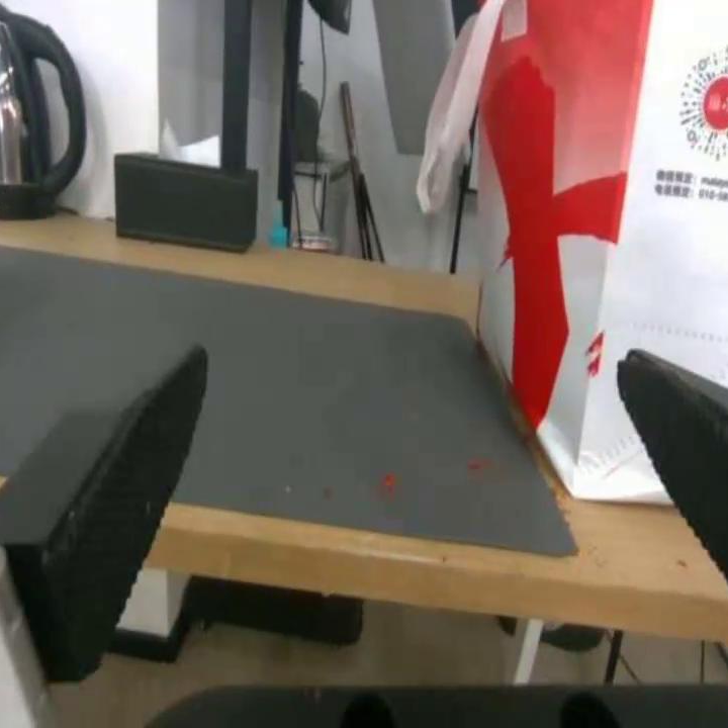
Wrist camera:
Question: wondering how long the black box is
Answer: 21.4 centimeters

Question: Now determine: the bag or the black box, which is farther from the camera?
Answer: the black box

